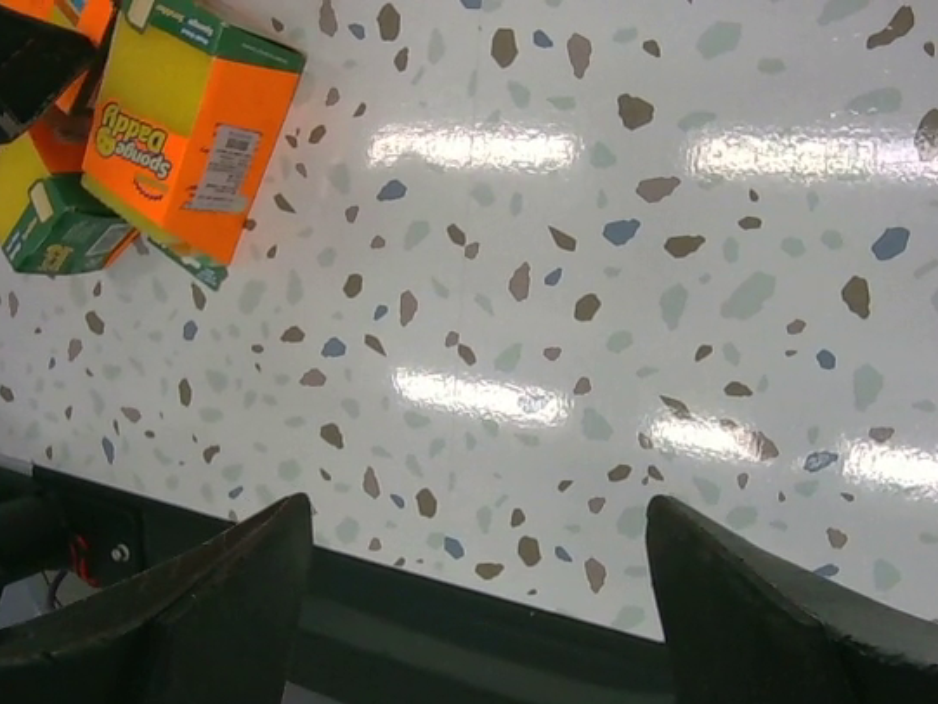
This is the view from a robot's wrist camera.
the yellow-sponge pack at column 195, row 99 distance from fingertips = 12.4 in
